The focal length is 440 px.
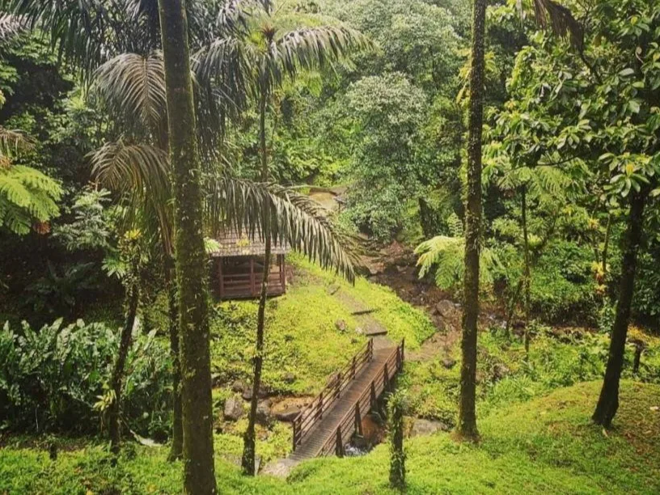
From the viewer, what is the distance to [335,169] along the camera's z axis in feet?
80.5

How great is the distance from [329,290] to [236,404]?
262 inches

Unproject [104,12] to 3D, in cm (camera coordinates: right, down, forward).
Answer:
(-261, -272, 516)

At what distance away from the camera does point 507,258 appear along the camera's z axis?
14435 millimetres

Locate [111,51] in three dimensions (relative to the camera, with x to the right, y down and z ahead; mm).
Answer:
(-2663, -2387, 5415)

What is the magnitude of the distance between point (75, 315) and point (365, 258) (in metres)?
11.5

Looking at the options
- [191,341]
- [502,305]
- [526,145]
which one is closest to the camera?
[191,341]

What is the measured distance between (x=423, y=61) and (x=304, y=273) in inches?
362

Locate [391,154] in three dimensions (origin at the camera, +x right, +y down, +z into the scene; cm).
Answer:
(204, -308, 1468)

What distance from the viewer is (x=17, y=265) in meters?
13.2

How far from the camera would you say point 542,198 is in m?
11.6

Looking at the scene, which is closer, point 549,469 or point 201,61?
point 201,61

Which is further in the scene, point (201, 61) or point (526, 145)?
point (526, 145)

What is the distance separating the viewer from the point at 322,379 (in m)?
13.2

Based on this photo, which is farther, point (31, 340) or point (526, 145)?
point (31, 340)

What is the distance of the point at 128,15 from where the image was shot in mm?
5153

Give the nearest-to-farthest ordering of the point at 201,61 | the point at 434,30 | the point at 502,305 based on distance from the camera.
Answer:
the point at 201,61 → the point at 434,30 → the point at 502,305

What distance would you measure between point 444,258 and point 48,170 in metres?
10.7

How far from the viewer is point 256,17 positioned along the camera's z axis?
5842 mm

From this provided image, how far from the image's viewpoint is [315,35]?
5.83 metres

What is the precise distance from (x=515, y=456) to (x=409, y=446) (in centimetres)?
167

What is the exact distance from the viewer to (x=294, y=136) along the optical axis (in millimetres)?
24004

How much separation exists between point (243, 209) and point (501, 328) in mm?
13055
